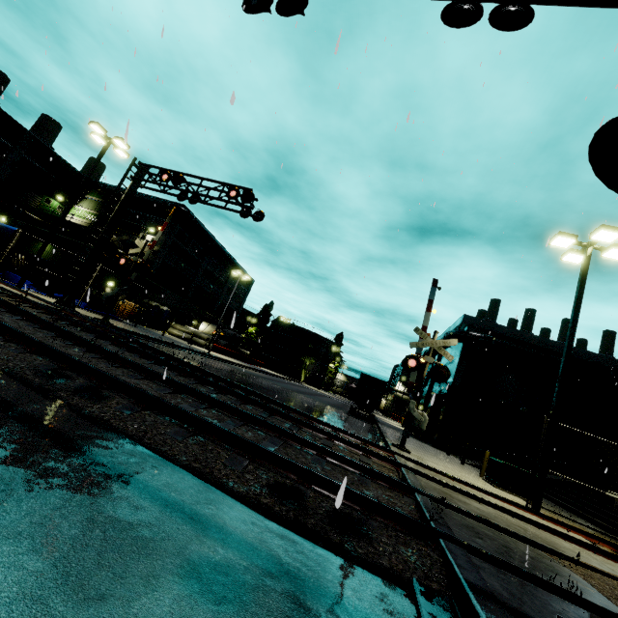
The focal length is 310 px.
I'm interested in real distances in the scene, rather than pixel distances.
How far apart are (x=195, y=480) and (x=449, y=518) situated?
422 cm

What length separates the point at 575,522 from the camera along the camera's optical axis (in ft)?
42.0

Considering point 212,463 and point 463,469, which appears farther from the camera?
point 463,469

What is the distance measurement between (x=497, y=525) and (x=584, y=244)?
11459mm

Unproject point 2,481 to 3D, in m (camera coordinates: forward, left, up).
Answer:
(2.27, 2.26, -1.27)

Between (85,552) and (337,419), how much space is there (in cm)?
1672

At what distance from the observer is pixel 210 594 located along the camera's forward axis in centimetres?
201

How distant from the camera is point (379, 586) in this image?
9.36 feet

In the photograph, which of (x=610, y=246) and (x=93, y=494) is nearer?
(x=93, y=494)

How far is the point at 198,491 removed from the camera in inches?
129

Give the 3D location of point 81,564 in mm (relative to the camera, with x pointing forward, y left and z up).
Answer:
(1852, 1363, -1530)

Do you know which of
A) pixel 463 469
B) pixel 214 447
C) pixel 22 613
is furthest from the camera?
pixel 463 469

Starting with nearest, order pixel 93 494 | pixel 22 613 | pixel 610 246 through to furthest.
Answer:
pixel 22 613 < pixel 93 494 < pixel 610 246

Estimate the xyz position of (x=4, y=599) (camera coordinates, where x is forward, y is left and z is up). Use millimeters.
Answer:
(1495, 1474, -1404)

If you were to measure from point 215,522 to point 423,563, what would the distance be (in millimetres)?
2340

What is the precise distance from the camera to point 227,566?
91.6 inches

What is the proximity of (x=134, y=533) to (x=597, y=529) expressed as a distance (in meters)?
18.3

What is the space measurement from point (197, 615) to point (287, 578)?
0.87 m

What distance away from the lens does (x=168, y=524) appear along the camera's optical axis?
8.31ft

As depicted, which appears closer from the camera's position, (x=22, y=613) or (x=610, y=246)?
(x=22, y=613)

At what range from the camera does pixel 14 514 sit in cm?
202

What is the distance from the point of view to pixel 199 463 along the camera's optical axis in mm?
3891

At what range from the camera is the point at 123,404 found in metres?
4.79
